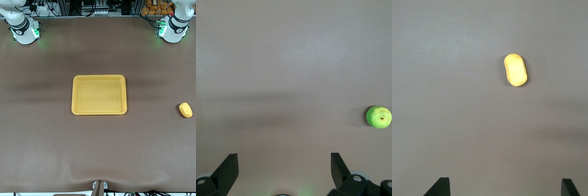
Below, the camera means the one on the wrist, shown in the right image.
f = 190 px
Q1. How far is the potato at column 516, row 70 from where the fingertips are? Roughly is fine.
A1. 0.41 meters

